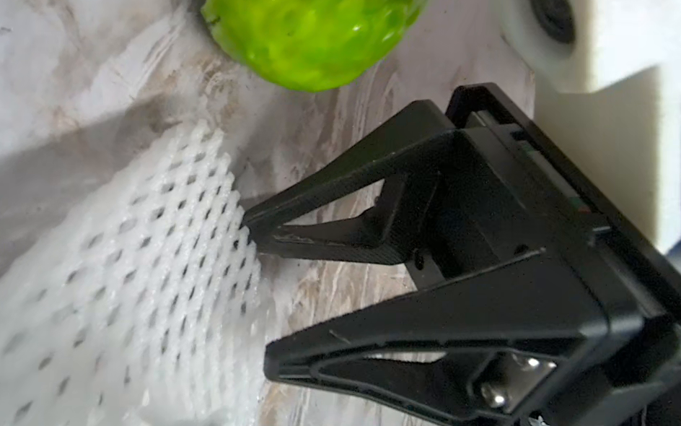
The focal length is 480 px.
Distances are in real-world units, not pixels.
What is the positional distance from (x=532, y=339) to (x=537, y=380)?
1.3cm

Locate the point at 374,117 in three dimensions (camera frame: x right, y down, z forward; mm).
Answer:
(14, -47, 265)

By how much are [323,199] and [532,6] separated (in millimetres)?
79

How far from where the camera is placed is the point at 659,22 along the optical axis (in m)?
0.103

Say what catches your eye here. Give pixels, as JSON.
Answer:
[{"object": "foam net", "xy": [101, 292]}]

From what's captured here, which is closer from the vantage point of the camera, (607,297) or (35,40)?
(35,40)

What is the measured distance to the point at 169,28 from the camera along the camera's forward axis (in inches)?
6.02

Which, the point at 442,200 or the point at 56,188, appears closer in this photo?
the point at 56,188

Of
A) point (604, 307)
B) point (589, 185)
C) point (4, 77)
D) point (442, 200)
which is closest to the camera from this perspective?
point (4, 77)

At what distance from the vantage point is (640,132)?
128 mm

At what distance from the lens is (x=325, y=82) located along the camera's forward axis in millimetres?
161

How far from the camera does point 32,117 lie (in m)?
0.115

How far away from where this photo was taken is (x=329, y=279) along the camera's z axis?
0.234 metres

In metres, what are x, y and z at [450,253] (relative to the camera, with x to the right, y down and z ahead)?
(0.036, 0.013, 0.190)

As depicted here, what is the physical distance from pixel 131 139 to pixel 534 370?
0.126 metres

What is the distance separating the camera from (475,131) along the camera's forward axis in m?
0.170

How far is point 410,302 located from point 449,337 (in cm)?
1.2

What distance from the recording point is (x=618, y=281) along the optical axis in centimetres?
14.0
